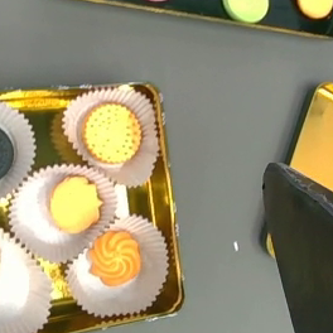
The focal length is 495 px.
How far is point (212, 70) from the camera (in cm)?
44.6
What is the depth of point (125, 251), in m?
0.377
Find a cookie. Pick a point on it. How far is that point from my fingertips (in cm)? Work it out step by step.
Where the fingertips would meet: pixel (119, 176), depth ≈ 14.9 cm
Cookie: pixel (114, 133), depth ≈ 39.0 cm
Ahead = object depth − fingertip depth = 39.0 − 14.9 = 24.1 cm
Right of the fingertips ≈ -0.3 cm
Down from the fingertips ≈ -0.3 cm
Total distance = √(ahead² + right² + down²) = √(24.1² + (-0.3)² + (-0.3)²) = 24.1 cm
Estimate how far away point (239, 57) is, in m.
0.457
